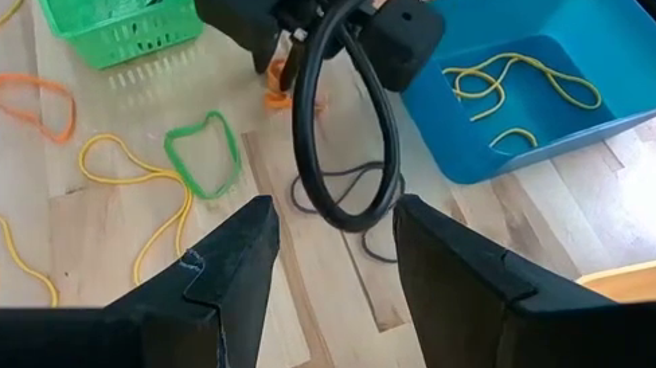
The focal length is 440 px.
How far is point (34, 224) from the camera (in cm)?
27.3
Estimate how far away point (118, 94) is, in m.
0.322
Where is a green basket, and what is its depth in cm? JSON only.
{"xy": [116, 30], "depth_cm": 29.5}
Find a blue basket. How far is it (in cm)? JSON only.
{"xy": [566, 19], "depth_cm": 37.3}
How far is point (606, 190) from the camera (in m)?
0.325
